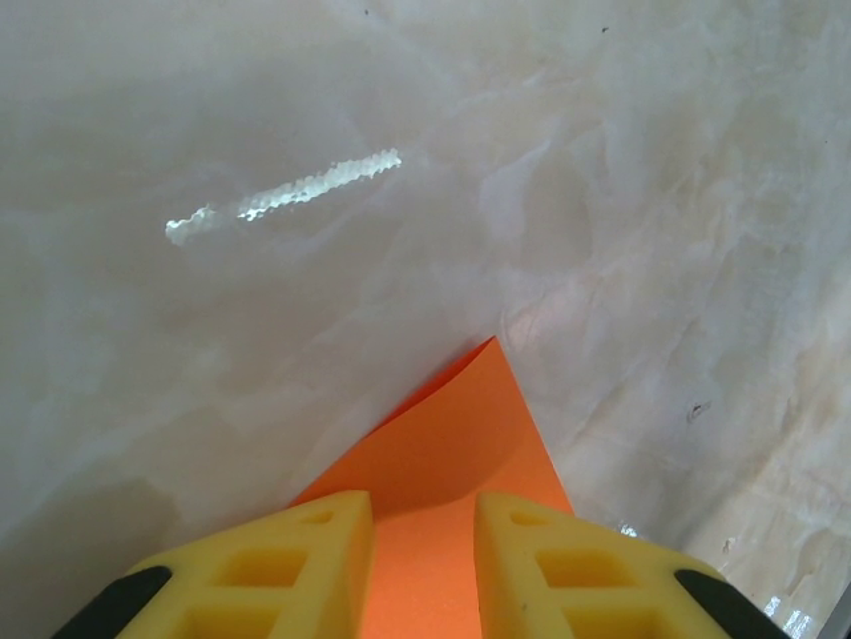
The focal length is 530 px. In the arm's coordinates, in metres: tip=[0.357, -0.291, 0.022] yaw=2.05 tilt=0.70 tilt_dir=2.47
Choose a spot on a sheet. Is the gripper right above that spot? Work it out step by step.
Sheet: pixel (466, 426)
Going straight down, the gripper lands at: (404, 502)
Error right in the image ≈ 0.014 m
Error up in the image ≈ 0.012 m
Image right, in the arm's axes = (cos(yaw), sin(yaw)) = (cos(2.05), sin(2.05)) = (-0.461, 0.887)
Image up, in the arm's axes = (-sin(yaw), cos(yaw)) = (-0.887, -0.461)
Move = error right · image right + error up · image up = 0.014 · (-0.461, 0.887) + 0.012 · (-0.887, -0.461) = (-0.017, 0.007) m
Target = tip + move = (0.357, -0.291) + (-0.017, 0.007) = (0.340, -0.284) m
Distance to move = √((-0.017)² + 0.007²) = 0.018 m
Lined up (within 0.02 m)? 0.018 < 0.02, so yes
